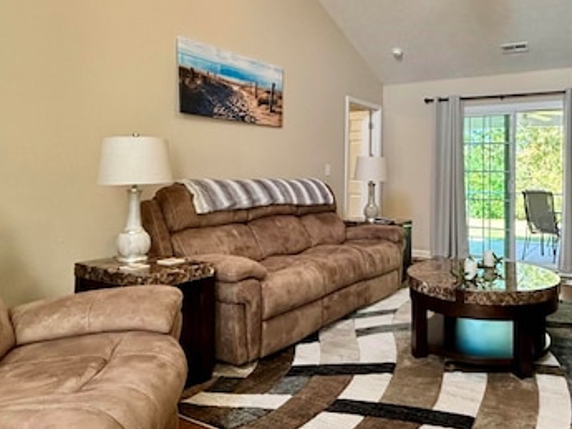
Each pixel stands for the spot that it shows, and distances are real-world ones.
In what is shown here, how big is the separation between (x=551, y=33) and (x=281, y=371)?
4.06m

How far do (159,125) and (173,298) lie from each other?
172cm

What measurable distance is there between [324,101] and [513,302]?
3.27 metres

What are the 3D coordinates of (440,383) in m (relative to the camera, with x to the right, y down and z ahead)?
(0.82, 0.87, 2.55)

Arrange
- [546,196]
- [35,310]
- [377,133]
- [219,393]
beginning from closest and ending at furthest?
[35,310] < [219,393] < [546,196] < [377,133]

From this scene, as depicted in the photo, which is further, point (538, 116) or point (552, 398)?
point (538, 116)

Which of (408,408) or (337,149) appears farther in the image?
(337,149)

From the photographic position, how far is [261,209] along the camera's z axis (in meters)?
4.09

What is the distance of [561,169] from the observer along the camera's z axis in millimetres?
5052

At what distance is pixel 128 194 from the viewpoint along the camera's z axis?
124 inches

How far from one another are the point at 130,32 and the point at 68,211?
119 cm

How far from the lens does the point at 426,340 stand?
2.89m

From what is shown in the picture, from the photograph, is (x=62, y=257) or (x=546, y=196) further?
(x=546, y=196)

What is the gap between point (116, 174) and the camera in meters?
2.75

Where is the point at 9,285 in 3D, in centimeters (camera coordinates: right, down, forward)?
(-137, 34, 289)

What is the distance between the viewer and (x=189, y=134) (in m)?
3.81

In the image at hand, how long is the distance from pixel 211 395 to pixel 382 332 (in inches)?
49.1

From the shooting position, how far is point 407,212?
6.20 meters

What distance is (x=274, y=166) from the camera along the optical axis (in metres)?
4.61

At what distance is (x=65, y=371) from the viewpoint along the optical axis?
180 cm

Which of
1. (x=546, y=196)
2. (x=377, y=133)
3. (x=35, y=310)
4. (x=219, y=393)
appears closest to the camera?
(x=35, y=310)

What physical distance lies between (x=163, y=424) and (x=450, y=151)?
188 inches

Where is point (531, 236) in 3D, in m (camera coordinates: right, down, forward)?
(2.92, 0.27, 5.43)
